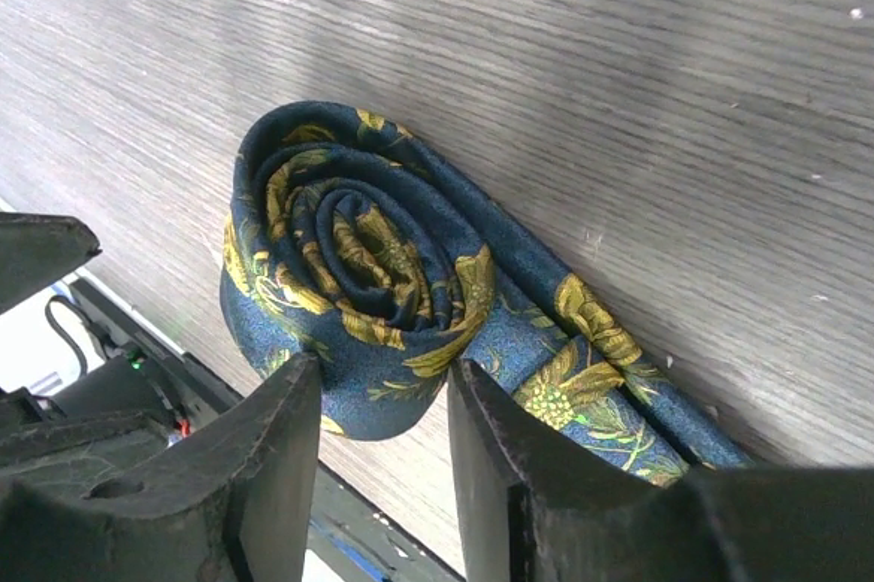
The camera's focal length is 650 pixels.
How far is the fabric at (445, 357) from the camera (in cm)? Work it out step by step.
Physical size ~ 6.0 cm
Edges: (376, 439), (541, 245)
Size in pixels = sqrt((541 - 376)**2 + (439 - 245)**2) = 255 px
Distance = focal length * physical size / size in pixels = 650 * 6.0 / 255 = 15.3 cm
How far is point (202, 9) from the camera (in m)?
0.198
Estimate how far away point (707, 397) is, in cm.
14.5
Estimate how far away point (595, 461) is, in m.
0.085
